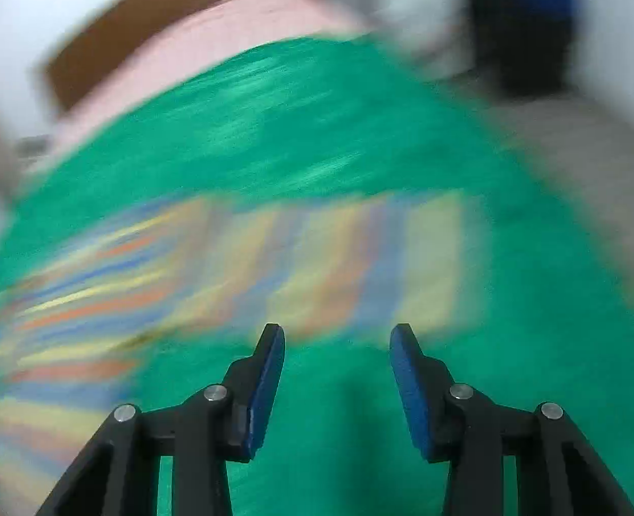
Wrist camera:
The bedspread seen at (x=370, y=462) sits 5.4 in from the camera.
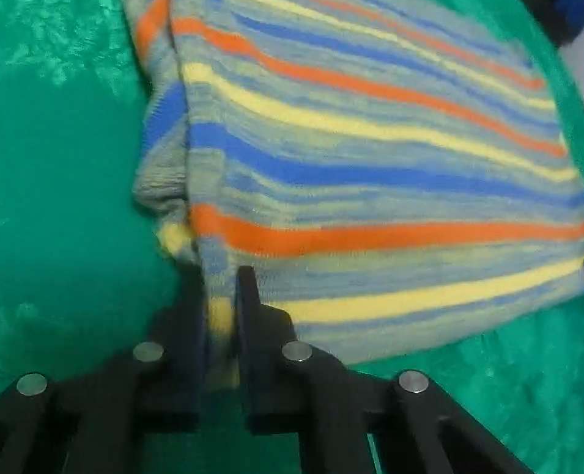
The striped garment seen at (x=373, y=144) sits 6.4 in from the camera.
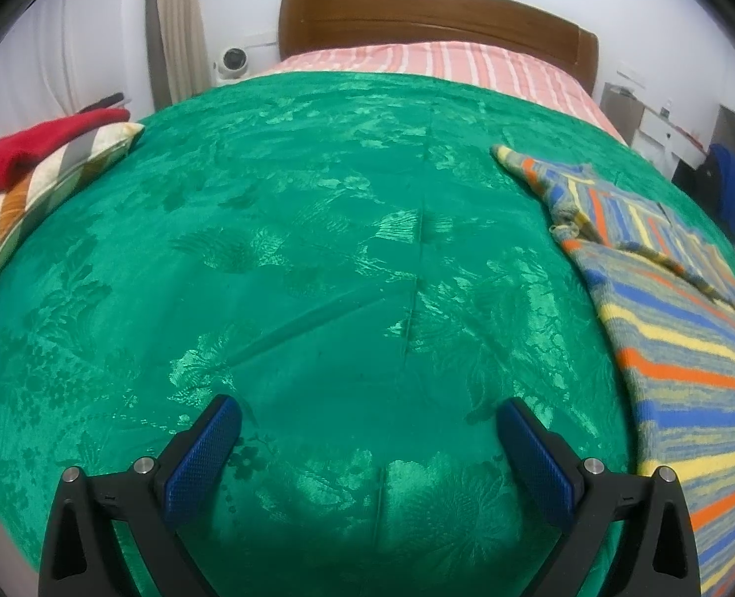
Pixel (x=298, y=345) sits 4.4 in from the camera.
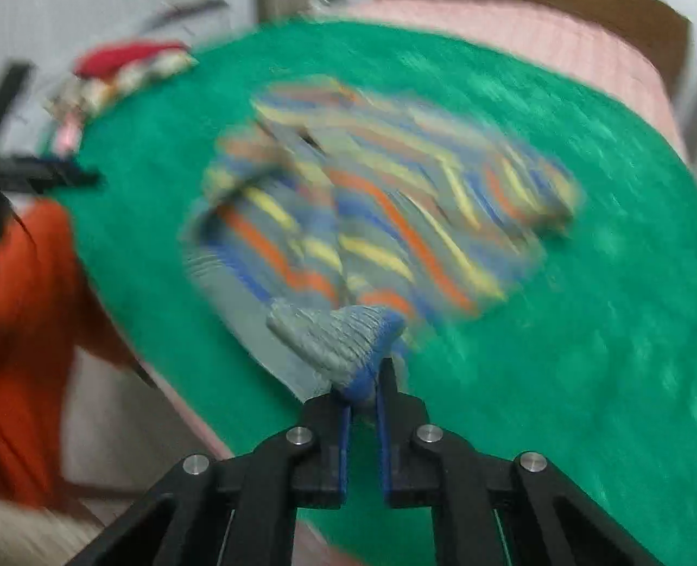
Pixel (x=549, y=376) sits 7.9 in from the camera.
